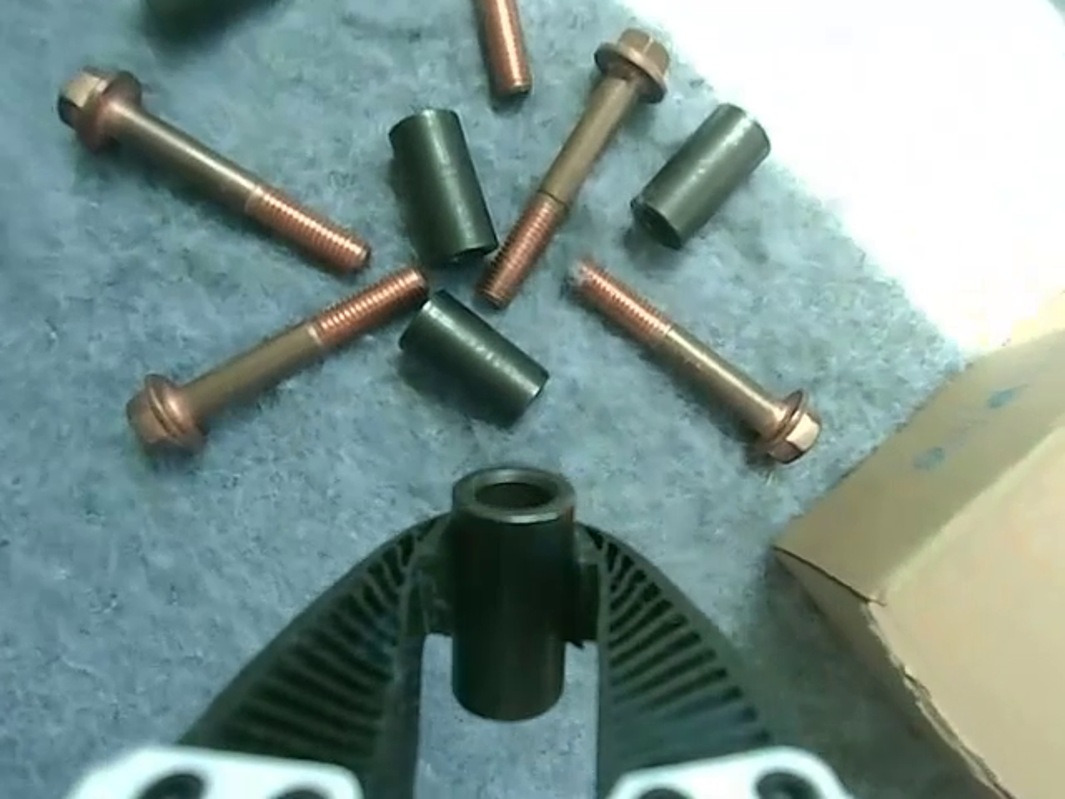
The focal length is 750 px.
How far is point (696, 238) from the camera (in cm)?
19.7
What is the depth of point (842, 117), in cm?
20.0
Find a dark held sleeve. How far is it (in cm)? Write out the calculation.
Pixel: (513, 608)
Endpoints: (515, 466), (524, 719)
Size in pixels = √((524 − 515)² + (719 − 466)²) = 253 px
True size ≈ 3.9 cm
Distance from the camera = focal length × true size ÷ size in pixels = 750 × 3.9 ÷ 253 = 11.6 cm
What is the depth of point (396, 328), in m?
0.19
